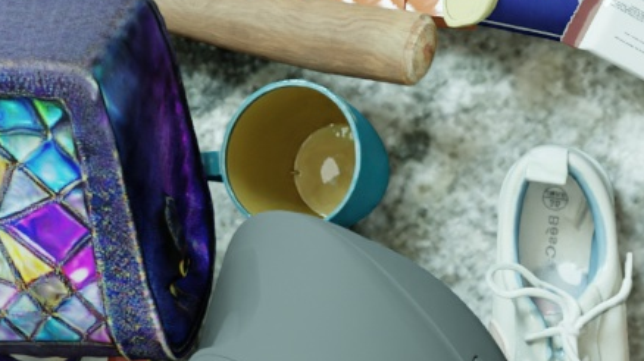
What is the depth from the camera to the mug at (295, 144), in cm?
79.0
